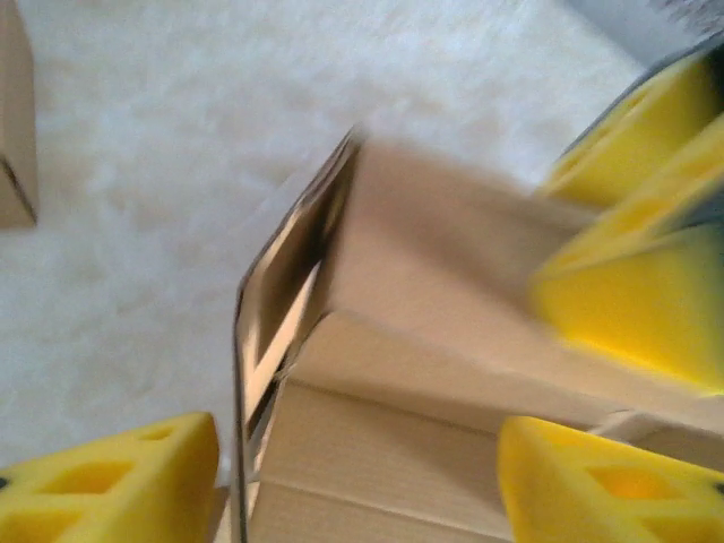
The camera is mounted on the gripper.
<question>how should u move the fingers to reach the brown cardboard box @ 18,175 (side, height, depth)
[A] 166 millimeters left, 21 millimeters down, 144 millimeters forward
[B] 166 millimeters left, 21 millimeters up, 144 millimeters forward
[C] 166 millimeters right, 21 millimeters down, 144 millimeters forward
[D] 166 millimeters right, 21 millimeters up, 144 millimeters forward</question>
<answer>B</answer>
